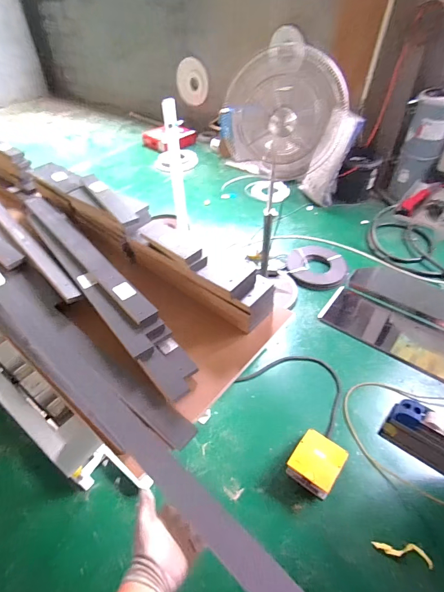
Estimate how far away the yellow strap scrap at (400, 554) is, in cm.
125.5
